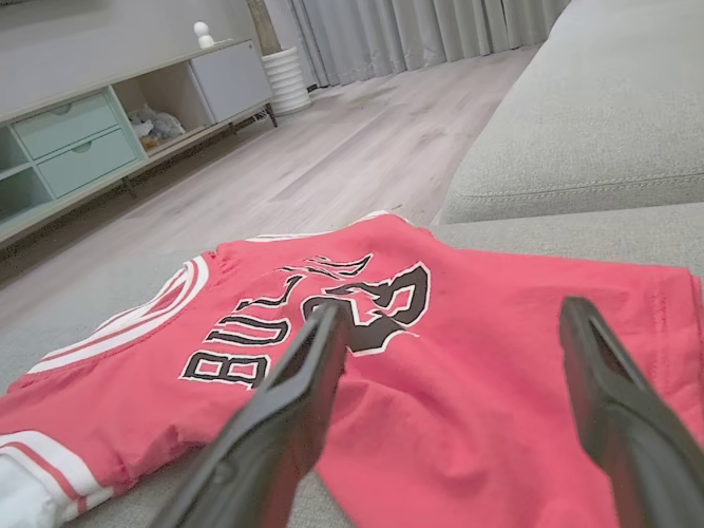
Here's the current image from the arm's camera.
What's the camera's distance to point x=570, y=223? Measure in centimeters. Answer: 35.7 cm, roughly.
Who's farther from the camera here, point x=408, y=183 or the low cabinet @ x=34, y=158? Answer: My answer is the low cabinet @ x=34, y=158.
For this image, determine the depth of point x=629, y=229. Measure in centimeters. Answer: Somewhere near 31.7 cm.
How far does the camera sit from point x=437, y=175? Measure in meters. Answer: 1.617 m.
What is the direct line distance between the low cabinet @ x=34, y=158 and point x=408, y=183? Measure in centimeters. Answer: About 132.2 cm.
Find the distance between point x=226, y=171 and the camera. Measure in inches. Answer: Close to 98.0 in.
